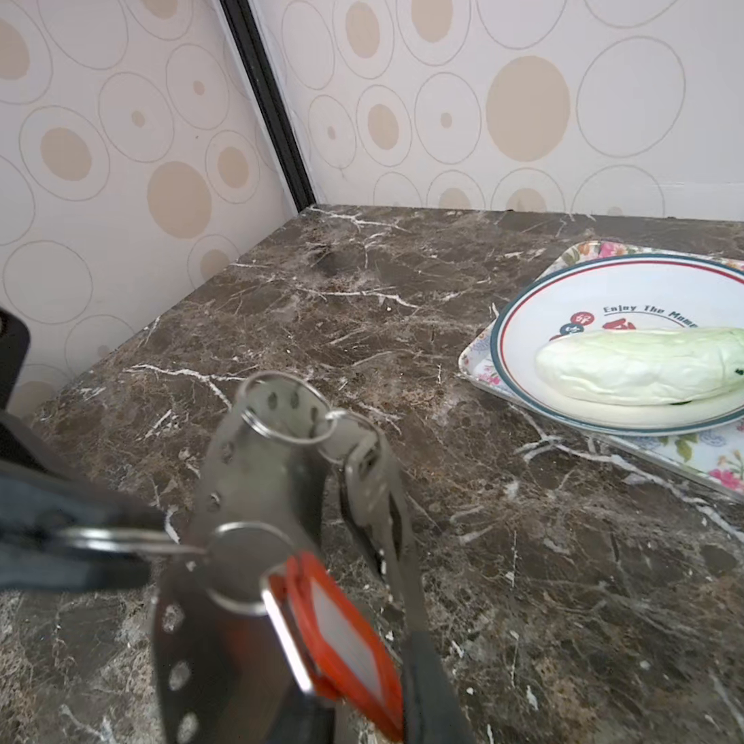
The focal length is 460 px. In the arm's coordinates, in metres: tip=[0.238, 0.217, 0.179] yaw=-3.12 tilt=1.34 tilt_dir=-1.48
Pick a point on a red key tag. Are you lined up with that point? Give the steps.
Red key tag: pixel (340, 640)
Spot straight below the gripper: (369, 665)
Error right in the picture ≈ 0.000 m
Error up in the picture ≈ -0.002 m
Picture right, in the arm's axes = (cos(yaw), sin(yaw)) = (cos(-3.12), sin(-3.12)) = (-1.000, -0.022)
Picture up, in the arm's axes = (-sin(yaw), cos(yaw)) = (0.022, -1.000)
Move = error right × picture right + error up × picture up = 0.000 × (-1.000, -0.022) + (-0.002) × (0.022, -1.000) = (0.000, 0.002) m
Goal = tip + move = (0.238, 0.217) + (0.000, 0.002) = (0.238, 0.219) m
Length of the move = √(0.000² + 0.002²) = 0.002 m
Lined up (within 0.02 m)? 0.002 < 0.02, so yes
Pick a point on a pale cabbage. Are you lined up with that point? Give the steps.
Pale cabbage: pixel (648, 362)
Spot straight below the gripper: (369, 665)
Error right in the picture ≈ 0.148 m
Error up in the picture ≈ 0.196 m
Picture right, in the arm's axes = (cos(yaw), sin(yaw)) = (cos(-3.12), sin(-3.12)) = (-1.000, -0.022)
Picture up, in the arm's axes = (-sin(yaw), cos(yaw)) = (0.022, -1.000)
Move = error right × picture right + error up × picture up = 0.148 × (-1.000, -0.022) + 0.196 × (0.022, -1.000) = (-0.144, -0.199) m
Goal = tip + move = (0.238, 0.217) + (-0.144, -0.199) = (0.094, 0.018) m
Length of the move = √((-0.144)² + (-0.199)²) = 0.246 m
Lined up (within 0.02 m)? 0.246 ≥ 0.02, so no
